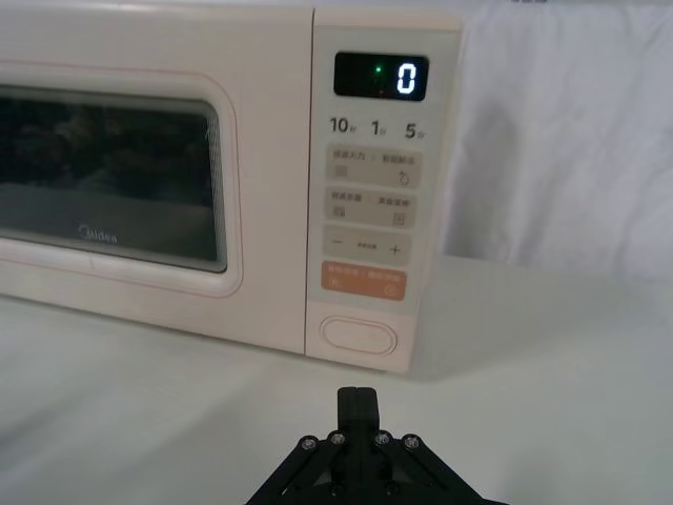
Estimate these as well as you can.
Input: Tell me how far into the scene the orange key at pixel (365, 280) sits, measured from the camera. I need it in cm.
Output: 28.6 centimeters, roughly.
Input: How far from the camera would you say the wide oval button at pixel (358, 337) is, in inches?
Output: Roughly 12.1 inches.
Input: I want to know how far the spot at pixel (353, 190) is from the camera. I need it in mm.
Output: About 262 millimeters from the camera.
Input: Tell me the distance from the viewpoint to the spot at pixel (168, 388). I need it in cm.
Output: Around 30.5 centimeters.
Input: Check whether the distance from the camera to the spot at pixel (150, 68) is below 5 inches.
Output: No.
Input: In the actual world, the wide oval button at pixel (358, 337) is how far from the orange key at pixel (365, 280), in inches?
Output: Around 1.9 inches.
